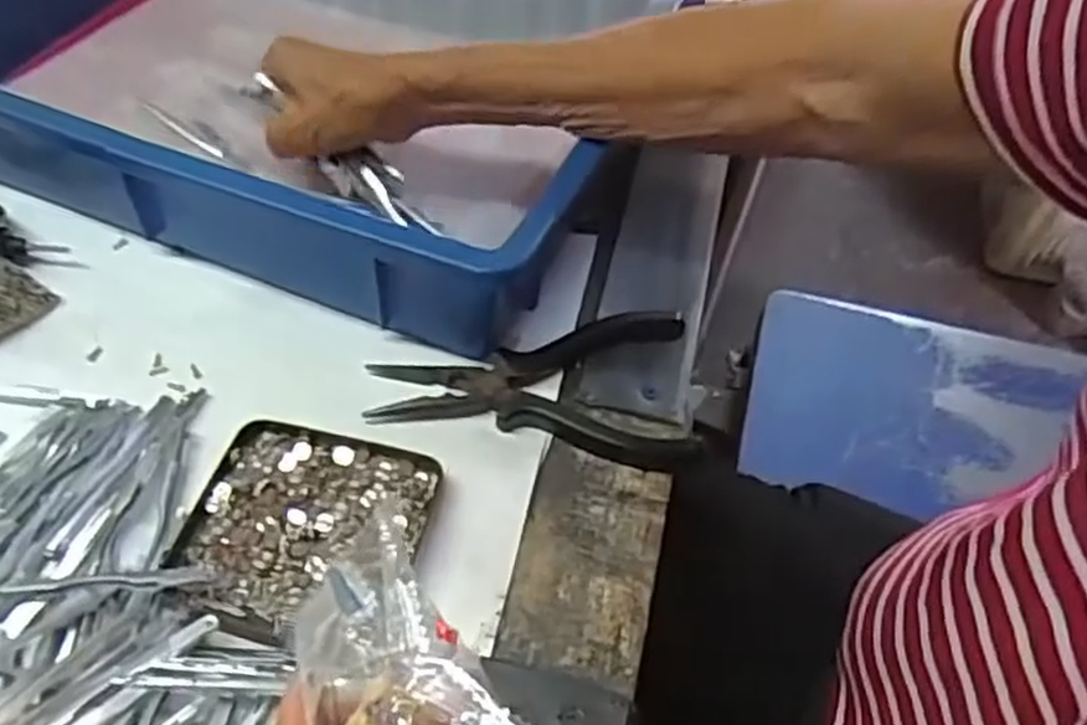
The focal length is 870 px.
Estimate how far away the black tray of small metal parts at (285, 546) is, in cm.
37.0
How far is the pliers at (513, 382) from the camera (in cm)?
41.3
